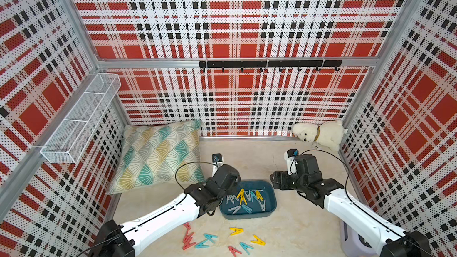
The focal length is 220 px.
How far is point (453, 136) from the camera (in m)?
0.639
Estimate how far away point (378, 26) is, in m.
0.831
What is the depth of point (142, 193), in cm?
101.1
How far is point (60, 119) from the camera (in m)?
0.707
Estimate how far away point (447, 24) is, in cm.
65.4
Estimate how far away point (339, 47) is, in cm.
88.6
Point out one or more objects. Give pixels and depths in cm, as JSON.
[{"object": "grey clothespin", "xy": [263, 206], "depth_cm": 95.3}, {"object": "yellow clothespin", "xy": [237, 231], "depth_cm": 88.7}, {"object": "teal clothespin", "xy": [210, 237], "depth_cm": 87.6}, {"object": "teal clothespin", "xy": [246, 246], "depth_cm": 84.9}, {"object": "white plush dog toy", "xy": [330, 134], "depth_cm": 115.8}, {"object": "yellow clothespin", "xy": [258, 240], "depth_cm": 86.8}]
